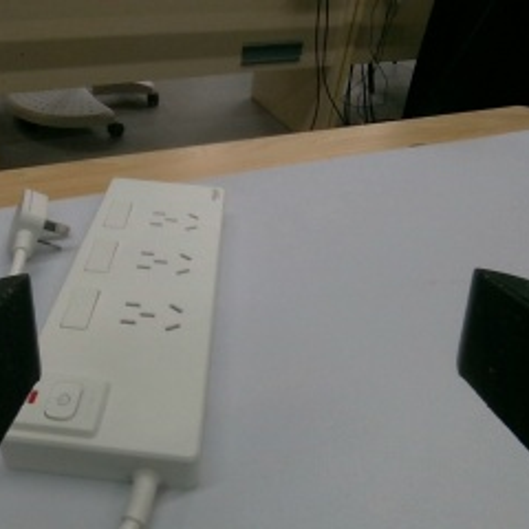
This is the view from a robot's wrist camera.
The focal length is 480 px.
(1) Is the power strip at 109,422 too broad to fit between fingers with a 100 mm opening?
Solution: No.
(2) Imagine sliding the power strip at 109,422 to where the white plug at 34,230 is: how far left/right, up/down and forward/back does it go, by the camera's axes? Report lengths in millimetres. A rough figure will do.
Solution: 67 mm to the left / 90 mm up / 102 mm forward.
